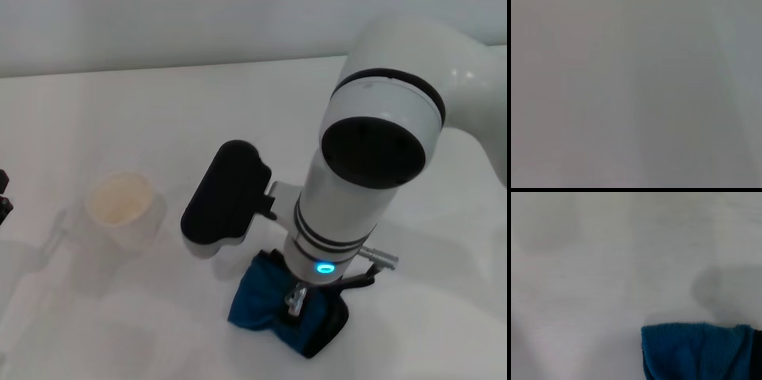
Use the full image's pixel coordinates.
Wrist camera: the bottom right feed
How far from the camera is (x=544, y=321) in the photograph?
0.23 m

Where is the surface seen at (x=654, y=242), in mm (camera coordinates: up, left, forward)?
(41, -14, 220)

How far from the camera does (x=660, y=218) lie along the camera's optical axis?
218 mm

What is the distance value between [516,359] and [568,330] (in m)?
0.06

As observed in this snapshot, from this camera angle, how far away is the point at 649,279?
0.22 metres

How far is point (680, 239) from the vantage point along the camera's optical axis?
0.22 m

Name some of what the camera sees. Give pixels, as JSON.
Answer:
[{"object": "blue rag", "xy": [695, 350]}]

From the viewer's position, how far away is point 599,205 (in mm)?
219

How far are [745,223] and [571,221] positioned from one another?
0.16m

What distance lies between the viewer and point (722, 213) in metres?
0.22

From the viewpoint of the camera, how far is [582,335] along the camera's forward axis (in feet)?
0.75

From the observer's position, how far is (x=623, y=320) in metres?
0.23

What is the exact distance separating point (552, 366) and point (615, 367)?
6.1 centimetres

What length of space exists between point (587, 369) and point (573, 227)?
0.14 m

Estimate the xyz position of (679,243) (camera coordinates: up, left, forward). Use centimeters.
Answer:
(4.0, -3.7, 21.9)
